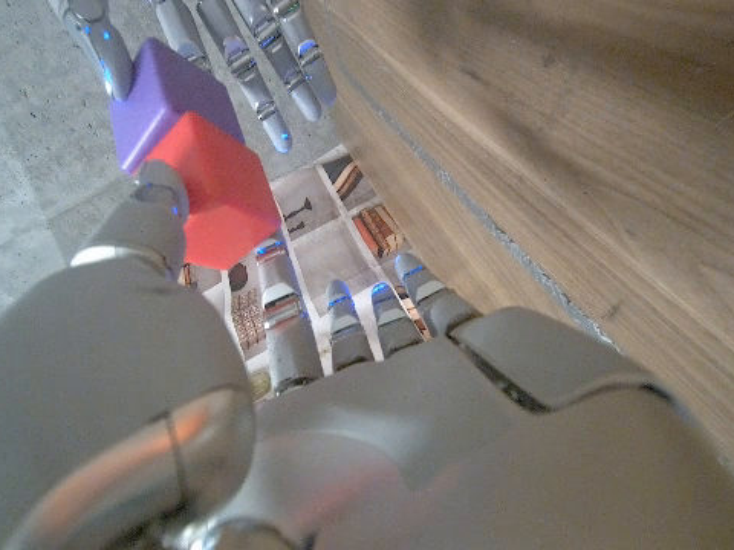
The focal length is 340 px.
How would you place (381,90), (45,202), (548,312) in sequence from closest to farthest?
(548,312)
(381,90)
(45,202)

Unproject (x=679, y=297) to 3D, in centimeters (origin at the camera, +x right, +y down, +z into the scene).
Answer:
(15.3, 1.0, 18.2)

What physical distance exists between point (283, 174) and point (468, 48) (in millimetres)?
743

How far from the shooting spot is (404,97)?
38.9 cm

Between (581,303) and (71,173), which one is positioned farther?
(71,173)

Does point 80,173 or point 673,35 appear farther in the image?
point 80,173

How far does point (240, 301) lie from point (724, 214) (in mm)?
700

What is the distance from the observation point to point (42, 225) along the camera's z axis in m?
0.77

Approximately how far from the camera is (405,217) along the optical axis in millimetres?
608

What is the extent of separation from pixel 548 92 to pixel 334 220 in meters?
0.61

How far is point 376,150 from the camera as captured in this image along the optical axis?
1.962 ft

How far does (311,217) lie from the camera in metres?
0.82

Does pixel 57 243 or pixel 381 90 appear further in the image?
pixel 57 243

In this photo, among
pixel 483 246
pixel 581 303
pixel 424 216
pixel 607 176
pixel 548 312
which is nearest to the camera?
pixel 607 176

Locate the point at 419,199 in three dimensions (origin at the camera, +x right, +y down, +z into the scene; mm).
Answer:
(73, -99, 499)

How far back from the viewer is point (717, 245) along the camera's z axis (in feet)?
0.51

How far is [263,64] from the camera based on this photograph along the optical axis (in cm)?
73.5

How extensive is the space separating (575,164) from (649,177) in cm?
4.2

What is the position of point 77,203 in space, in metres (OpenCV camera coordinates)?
(-0.698, -0.157, 0.775)

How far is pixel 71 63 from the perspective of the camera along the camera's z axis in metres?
0.62

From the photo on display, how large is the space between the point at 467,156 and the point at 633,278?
0.16 metres

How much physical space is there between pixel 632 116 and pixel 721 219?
0.05 m

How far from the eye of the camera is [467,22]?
0.785 feet
